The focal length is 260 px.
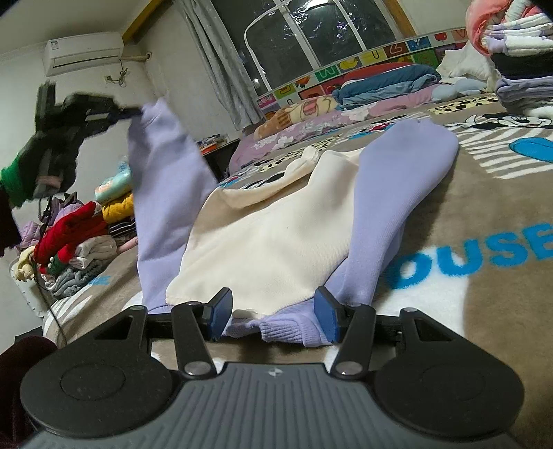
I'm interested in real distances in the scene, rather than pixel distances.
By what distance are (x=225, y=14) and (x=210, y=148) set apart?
1.188 m

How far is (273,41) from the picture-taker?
151.4cm

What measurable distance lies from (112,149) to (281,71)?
1.457m

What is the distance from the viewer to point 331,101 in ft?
4.076

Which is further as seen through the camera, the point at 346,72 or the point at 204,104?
the point at 204,104

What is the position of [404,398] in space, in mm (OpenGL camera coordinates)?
(29, -36, -42)

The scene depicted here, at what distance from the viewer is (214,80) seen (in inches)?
66.37

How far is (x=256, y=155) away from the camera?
58.33 inches

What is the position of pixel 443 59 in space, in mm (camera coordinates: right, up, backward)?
(978, 996, -974)

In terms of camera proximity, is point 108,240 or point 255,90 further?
point 255,90

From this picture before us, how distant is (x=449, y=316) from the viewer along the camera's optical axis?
8.5 centimetres

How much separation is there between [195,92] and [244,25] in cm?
74.5

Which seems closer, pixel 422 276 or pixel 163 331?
pixel 163 331

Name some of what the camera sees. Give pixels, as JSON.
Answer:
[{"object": "sweatshirt", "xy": [277, 235]}]

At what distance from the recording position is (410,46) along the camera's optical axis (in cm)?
111.6

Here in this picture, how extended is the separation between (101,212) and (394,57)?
173.6cm

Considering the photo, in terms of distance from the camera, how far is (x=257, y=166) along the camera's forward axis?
3.429ft

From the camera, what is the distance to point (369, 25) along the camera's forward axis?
3.913 feet
